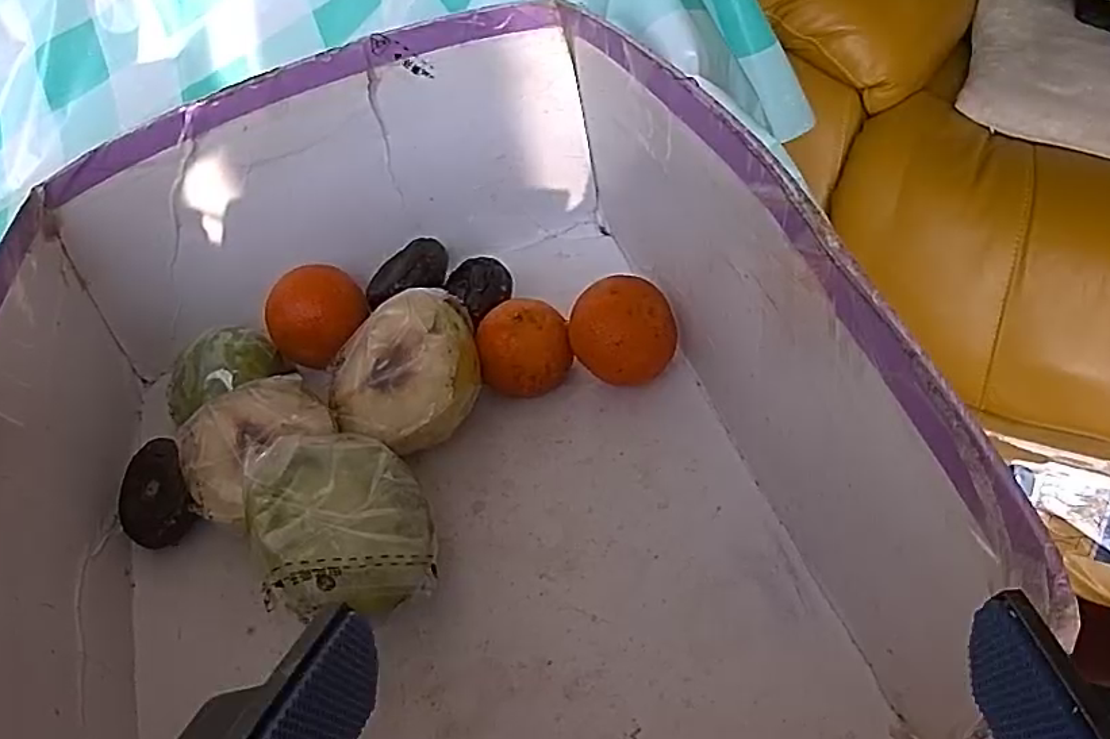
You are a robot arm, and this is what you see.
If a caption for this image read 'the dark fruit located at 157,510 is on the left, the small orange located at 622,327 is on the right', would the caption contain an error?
no
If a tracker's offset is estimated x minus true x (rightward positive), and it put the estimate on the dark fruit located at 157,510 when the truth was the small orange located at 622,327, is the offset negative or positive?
negative
